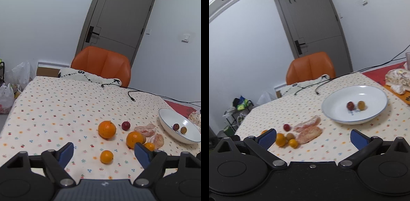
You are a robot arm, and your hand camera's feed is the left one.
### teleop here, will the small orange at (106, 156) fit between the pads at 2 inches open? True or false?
True

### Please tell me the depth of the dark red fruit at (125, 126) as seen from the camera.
Around 13.6 inches

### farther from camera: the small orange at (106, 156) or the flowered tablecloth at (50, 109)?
The flowered tablecloth

